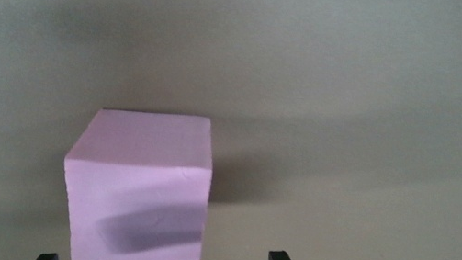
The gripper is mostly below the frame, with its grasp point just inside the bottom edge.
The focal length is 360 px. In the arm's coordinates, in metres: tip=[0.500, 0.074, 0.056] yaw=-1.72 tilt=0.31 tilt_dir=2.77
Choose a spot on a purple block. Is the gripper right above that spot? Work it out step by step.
Purple block: pixel (138, 171)
Going straight down, the gripper lands at: (165, 254)
Error right in the picture ≈ -0.010 m
Error up in the picture ≈ 0.043 m
Picture right, in the arm's axes = (cos(yaw), sin(yaw)) = (cos(-1.72), sin(-1.72)) = (-0.149, -0.989)
Picture up, in the arm's axes = (-sin(yaw), cos(yaw)) = (0.989, -0.149)
Move = error right × picture right + error up × picture up = -0.010 × (-0.149, -0.989) + 0.043 × (0.989, -0.149) = (0.044, 0.003) m
Target = tip + move = (0.500, 0.074) + (0.044, 0.003) = (0.544, 0.077) m
Length of the move = √(0.044² + 0.003²) = 0.044 m
Lined up (within 0.02 m)? 0.044 ≥ 0.02, so no
